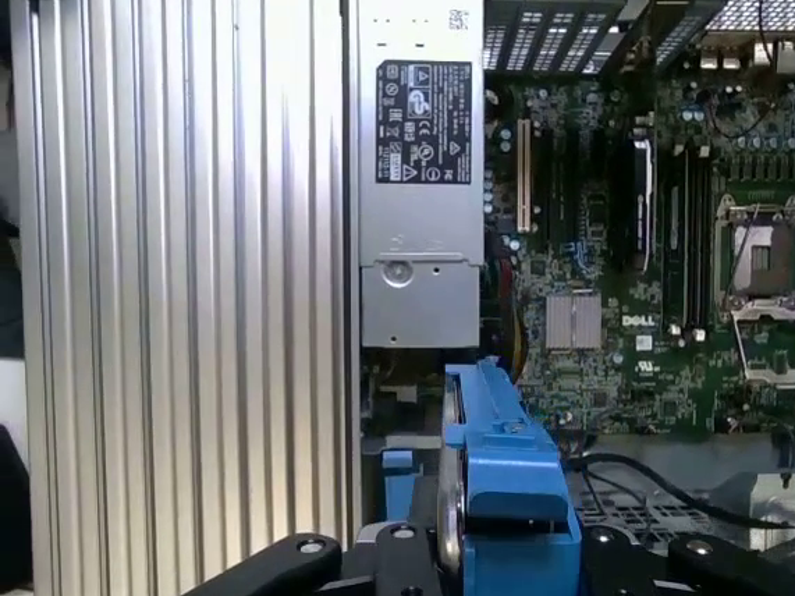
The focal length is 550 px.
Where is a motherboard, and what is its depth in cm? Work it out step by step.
Location: (675, 220)
Edge pixels: (674, 431), (684, 66)
Apparent size = √((684 - 674)² + (431 - 66)²) = 365 px
Real size ≈ 28.9 cm
Depth = focal length × real size / apparent size = 550 × 28.9 / 365 = 43.5 cm
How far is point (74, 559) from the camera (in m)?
0.452
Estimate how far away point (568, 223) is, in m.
0.434
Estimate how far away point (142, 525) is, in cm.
45.2
